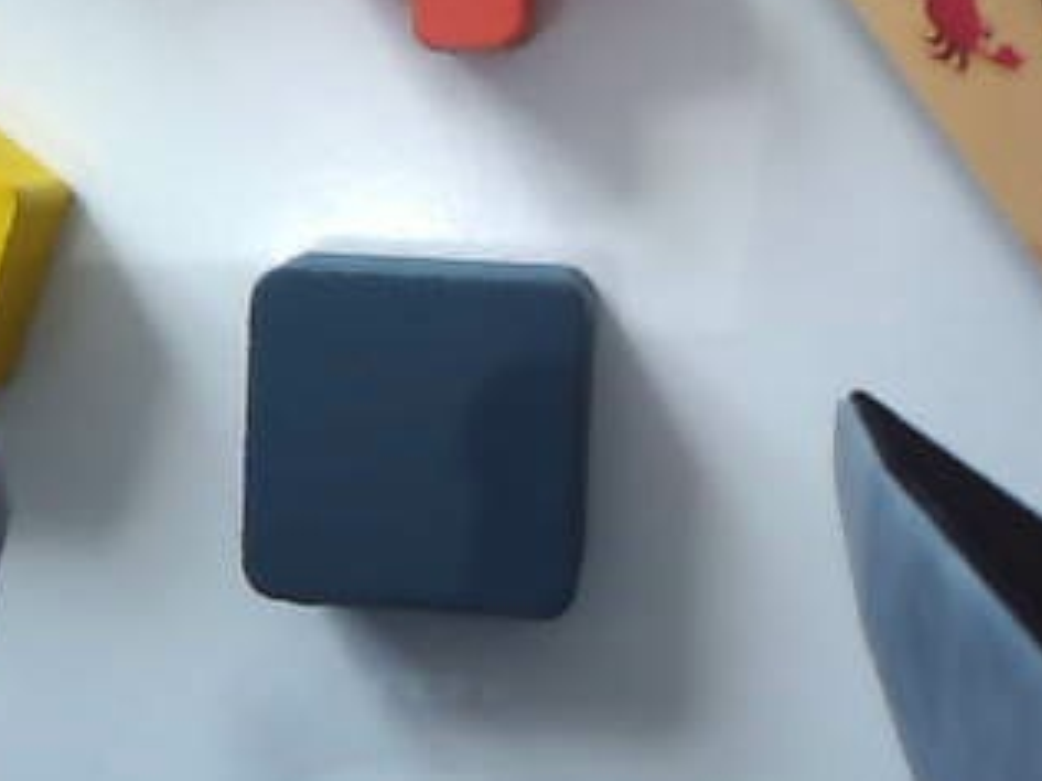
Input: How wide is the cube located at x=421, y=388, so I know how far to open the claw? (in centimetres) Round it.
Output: 4
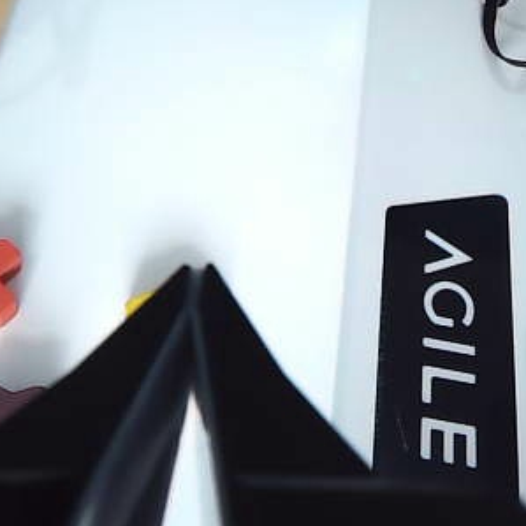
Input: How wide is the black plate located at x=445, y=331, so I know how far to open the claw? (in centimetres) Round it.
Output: 8
